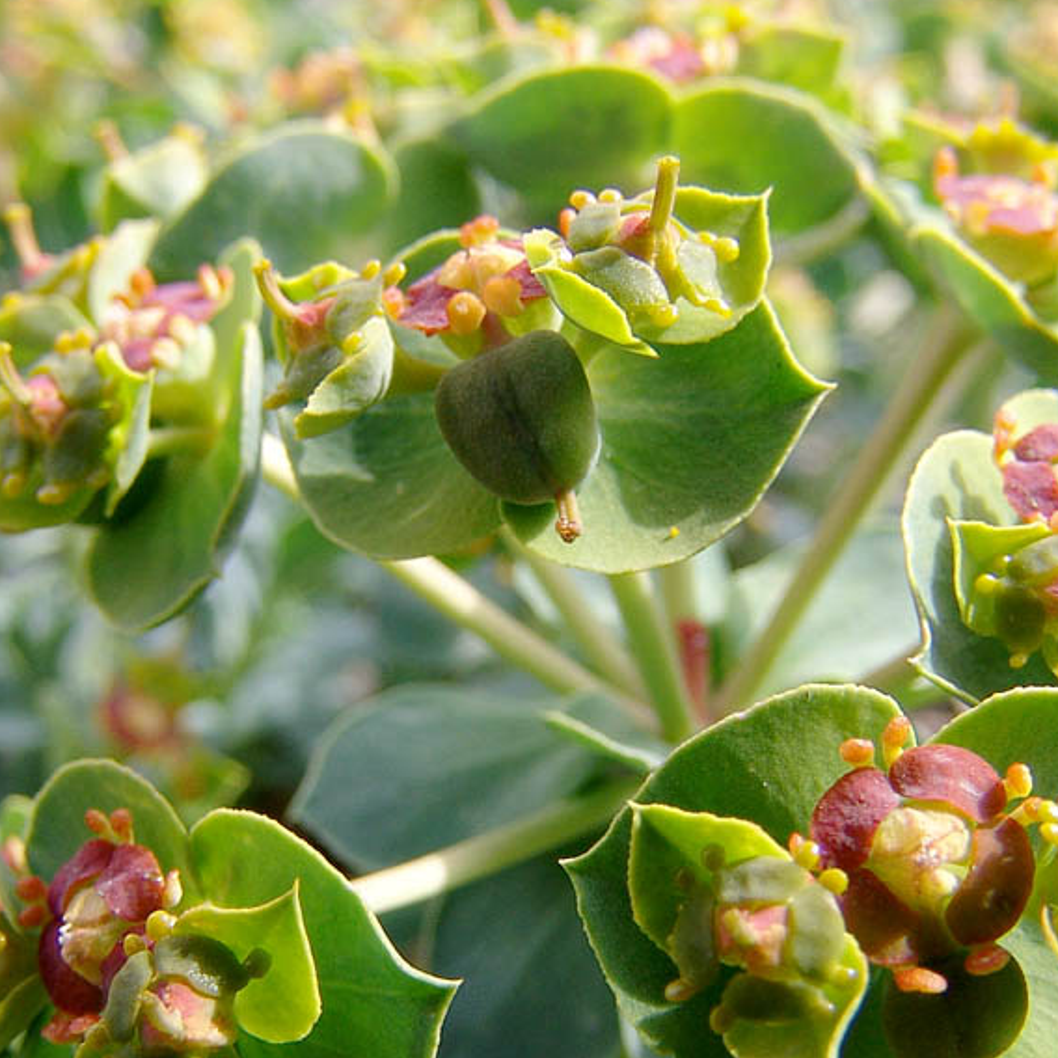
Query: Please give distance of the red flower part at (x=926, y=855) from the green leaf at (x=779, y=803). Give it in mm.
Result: 6 mm
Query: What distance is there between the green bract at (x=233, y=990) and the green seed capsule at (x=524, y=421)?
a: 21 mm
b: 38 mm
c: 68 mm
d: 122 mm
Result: a
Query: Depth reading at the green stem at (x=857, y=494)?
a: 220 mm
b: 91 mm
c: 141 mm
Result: b
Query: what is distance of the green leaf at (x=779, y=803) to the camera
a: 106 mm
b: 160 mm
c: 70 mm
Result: c
